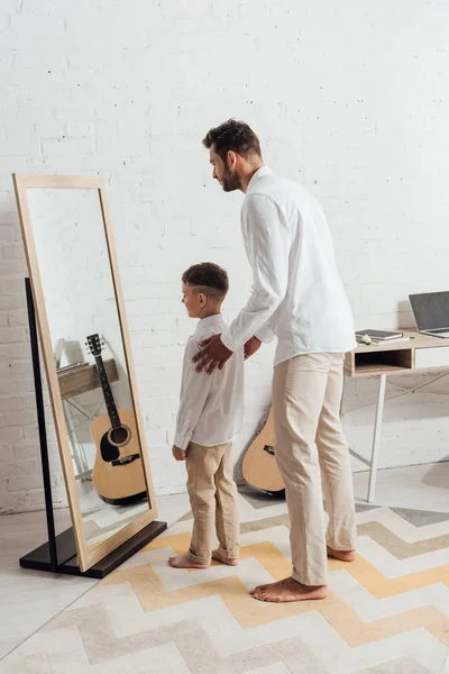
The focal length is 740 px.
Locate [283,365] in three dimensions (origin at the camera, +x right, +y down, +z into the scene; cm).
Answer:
(17, 8, 216)

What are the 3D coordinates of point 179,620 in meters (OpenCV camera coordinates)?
(-0.13, 0.82, 2.13)

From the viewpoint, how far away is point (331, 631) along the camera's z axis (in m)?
2.04

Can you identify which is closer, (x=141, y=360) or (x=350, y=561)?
(x=350, y=561)

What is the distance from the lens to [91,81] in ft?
9.48

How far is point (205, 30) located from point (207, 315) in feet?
4.38

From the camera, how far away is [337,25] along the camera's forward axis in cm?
308

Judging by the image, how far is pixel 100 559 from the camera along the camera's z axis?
2.51 m

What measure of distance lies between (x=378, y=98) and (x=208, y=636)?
7.44 feet

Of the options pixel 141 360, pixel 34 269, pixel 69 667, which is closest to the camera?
pixel 69 667

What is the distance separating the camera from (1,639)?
6.85 ft

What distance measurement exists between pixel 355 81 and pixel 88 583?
2.25 meters

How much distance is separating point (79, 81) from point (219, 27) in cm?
60

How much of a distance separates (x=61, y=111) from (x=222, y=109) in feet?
2.12

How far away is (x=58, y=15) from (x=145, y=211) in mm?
804

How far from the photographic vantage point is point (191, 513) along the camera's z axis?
2.97 meters

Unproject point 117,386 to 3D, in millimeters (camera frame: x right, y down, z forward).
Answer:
(-388, 181, 2684)

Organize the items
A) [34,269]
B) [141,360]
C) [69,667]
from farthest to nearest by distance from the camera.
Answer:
[141,360] → [34,269] → [69,667]

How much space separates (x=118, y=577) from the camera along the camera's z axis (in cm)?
243

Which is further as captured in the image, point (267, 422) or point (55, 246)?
point (267, 422)

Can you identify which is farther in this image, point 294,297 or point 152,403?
point 152,403

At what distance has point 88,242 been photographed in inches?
101

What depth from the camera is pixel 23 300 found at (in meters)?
2.95
